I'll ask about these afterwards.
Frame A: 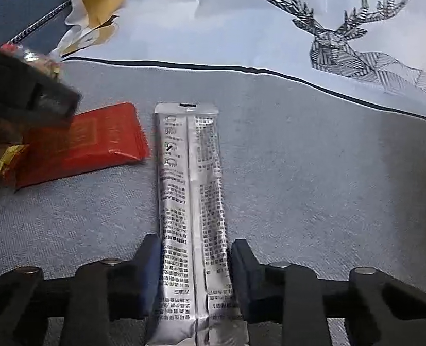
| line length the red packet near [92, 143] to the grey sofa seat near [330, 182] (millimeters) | 133 |
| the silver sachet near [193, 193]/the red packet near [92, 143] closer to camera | silver sachet |
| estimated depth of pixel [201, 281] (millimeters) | 139 |
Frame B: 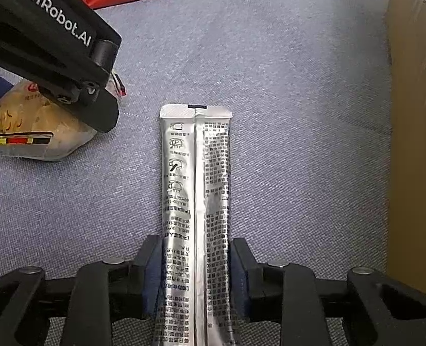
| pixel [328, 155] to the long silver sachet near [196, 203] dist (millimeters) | 89 |
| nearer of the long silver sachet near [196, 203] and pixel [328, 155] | long silver sachet near [196, 203] |
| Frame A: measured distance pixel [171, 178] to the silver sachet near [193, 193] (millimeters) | 12 |
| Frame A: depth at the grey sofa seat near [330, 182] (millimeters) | 207 |
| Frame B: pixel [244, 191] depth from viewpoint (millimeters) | 193 |
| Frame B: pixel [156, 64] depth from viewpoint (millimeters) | 249 |
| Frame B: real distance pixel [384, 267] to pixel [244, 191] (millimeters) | 81 |
